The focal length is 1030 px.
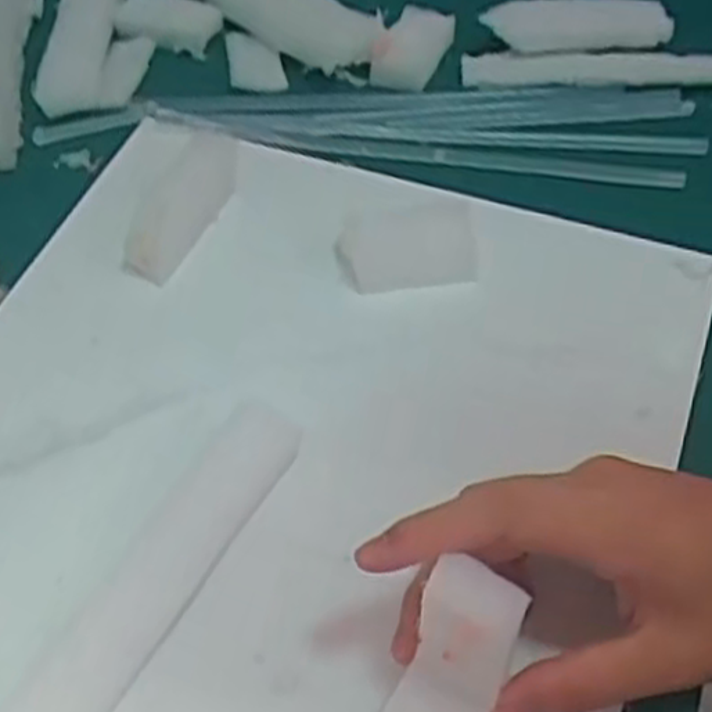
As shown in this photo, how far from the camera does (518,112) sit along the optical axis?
0.559m

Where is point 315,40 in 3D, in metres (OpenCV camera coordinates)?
(-0.023, -0.176, 0.581)

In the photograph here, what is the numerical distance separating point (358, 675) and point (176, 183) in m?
0.251

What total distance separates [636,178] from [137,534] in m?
0.315

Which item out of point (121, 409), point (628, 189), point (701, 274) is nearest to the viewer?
point (121, 409)

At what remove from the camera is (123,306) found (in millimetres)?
465

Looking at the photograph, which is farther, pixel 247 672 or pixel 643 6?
pixel 643 6

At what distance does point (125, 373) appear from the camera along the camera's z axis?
44.1cm

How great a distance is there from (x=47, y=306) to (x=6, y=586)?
0.457 ft

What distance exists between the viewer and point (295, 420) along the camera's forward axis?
424 millimetres

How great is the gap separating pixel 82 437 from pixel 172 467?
42mm

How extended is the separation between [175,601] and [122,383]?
4.14 inches

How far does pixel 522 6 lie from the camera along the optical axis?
22.85 inches

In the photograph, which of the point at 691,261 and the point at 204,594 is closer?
the point at 204,594

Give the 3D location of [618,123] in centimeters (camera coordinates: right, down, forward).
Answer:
(13.8, -12.2, 55.8)

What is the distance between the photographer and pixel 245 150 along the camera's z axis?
518 mm

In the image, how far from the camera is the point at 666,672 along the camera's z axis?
32.7 centimetres

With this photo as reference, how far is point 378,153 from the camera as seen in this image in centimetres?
54.4

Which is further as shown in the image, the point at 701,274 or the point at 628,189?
the point at 628,189

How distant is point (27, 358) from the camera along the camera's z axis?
0.443 m

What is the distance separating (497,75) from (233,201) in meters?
0.178

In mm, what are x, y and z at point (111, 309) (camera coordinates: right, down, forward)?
(-112, -21, 464)

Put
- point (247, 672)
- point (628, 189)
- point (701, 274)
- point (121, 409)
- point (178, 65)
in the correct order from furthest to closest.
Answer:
point (178, 65) > point (628, 189) > point (701, 274) > point (121, 409) > point (247, 672)
